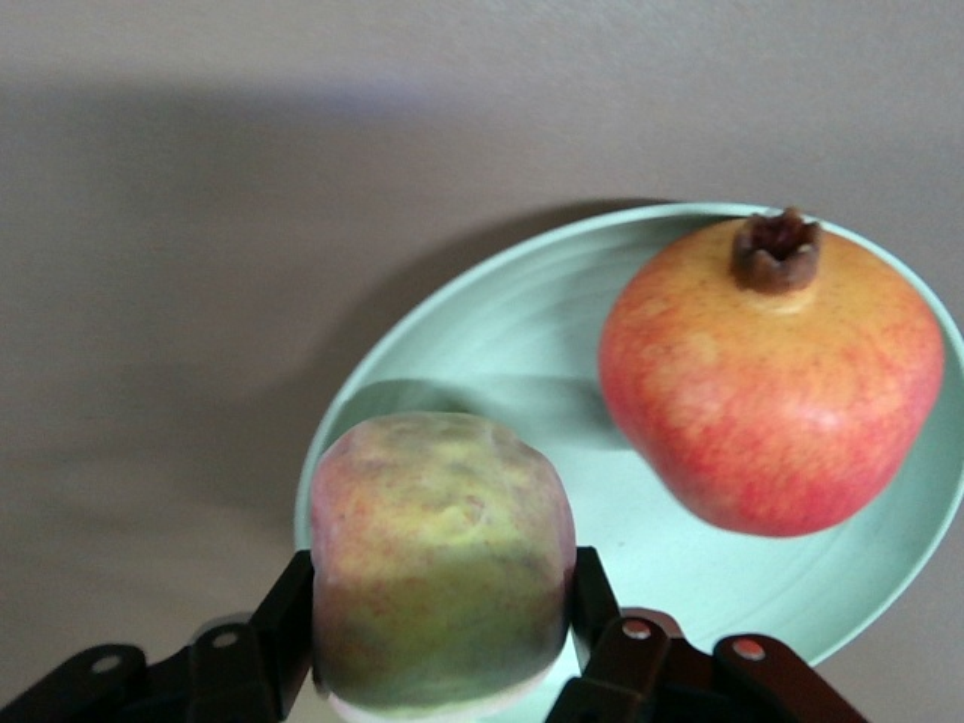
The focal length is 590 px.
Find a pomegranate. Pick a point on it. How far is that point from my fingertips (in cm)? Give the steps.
Where the fingertips would meet: at (447, 576), depth ≈ 16.4 cm
Pomegranate: at (771, 384), depth ≈ 11.3 cm
Forward = object depth - fingertip depth = 11.3 - 16.4 = -5.1 cm
Right of the fingertips ≈ 6.6 cm
Down from the fingertips ≈ -5.6 cm
Straight-line distance = √(forward² + right² + down²) = √((-5.1)² + 6.6² + (-5.6)²) = 10.0 cm
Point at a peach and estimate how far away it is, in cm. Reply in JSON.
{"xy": [440, 562], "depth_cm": 11.8}
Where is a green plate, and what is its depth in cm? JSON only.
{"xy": [497, 339], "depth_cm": 17.0}
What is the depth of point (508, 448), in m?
0.14
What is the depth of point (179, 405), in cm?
18.1
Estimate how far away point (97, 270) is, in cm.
15.9
